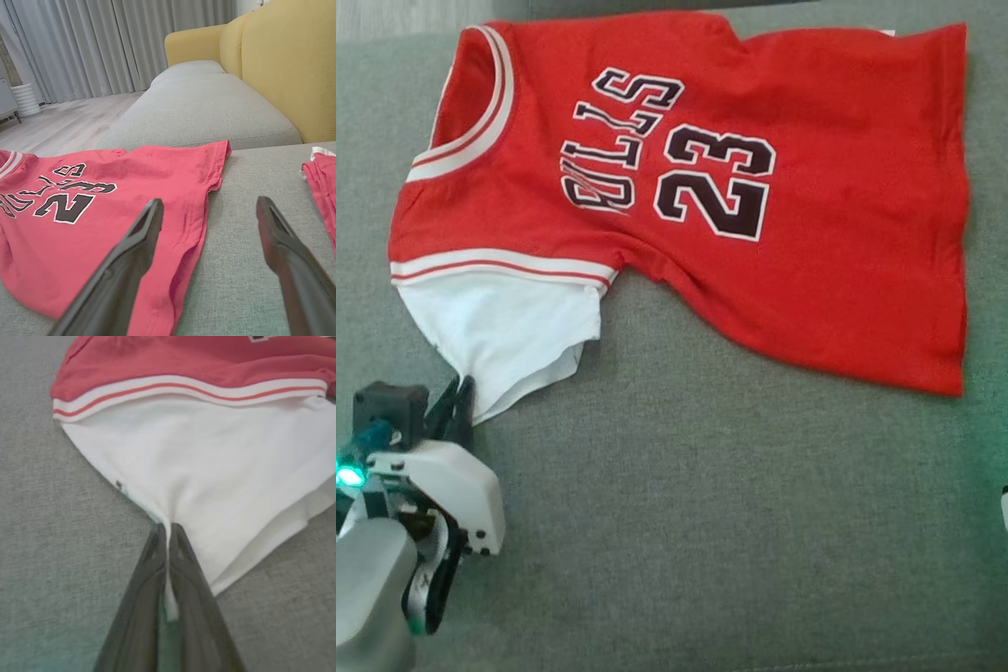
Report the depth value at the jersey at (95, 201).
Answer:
28.1 cm.
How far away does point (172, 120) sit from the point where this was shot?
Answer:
64.5 cm.
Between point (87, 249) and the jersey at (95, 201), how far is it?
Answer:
7.3 cm.
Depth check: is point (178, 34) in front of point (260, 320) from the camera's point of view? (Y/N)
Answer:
N.
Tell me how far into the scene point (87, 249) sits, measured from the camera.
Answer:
21.9 cm.
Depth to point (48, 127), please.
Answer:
249.0 cm.
